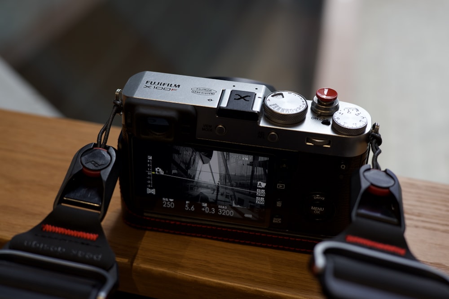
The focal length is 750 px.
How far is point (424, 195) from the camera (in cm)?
44.2
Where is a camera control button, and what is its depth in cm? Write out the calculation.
Pixel: (319, 207)
Edges: (305, 204), (334, 212)
Span in the image = √((334 − 305)² + (212 − 204)²) = 30 px
Actual span ≈ 1.5 cm
Distance = focal length × actual span / span in the image = 750 × 1.5 / 30 = 37.5 cm
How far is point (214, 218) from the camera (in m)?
0.400
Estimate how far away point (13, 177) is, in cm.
44.5
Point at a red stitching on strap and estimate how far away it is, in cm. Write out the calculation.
Pixel: (375, 244)
Edges: (345, 237), (405, 252)
Span in the image = √((405 − 345)² + (252 − 237)²) = 62 px
Actual span ≈ 2.8 cm
Distance = focal length × actual span / span in the image = 750 × 2.8 / 62 = 33.9 cm
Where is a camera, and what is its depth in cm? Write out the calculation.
Pixel: (238, 159)
Edges: (118, 146), (366, 162)
Span in the image = √((366 − 118)² + (162 − 146)²) = 249 px
Actual span ≈ 12.7 cm
Distance = focal length × actual span / span in the image = 750 × 12.7 / 249 = 38.3 cm
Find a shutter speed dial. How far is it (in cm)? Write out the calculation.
Pixel: (285, 107)
Edges: (263, 105), (306, 110)
Span in the image = √((306 − 263)² + (110 − 105)²) = 43 px
Actual span ≈ 2.1 cm
Distance = focal length × actual span / span in the image = 750 × 2.1 / 43 = 36.6 cm
